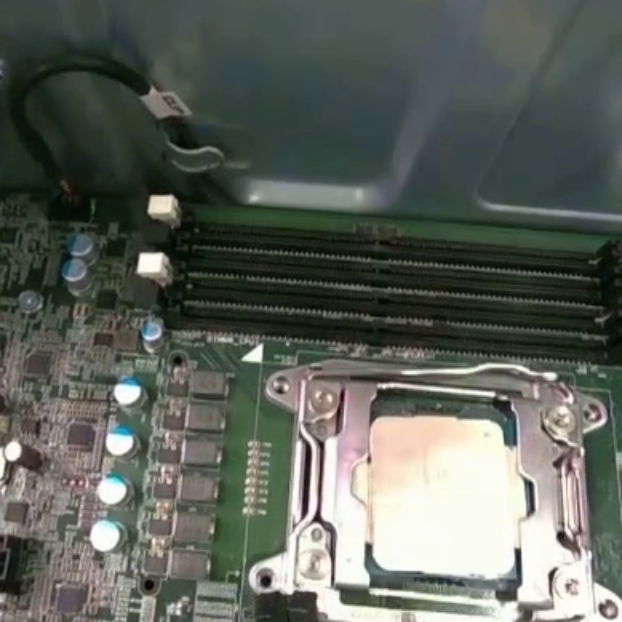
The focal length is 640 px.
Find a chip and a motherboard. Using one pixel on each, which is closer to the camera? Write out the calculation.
Chip: pixel (189, 565), depth ≈ 17.3 cm
Motherboard: pixel (157, 389), depth ≈ 19.3 cm
Comparison: 17.3 < 19.3
Closer to the camera: chip
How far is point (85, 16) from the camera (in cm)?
15.0
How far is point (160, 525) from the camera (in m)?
0.18
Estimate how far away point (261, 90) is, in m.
0.17
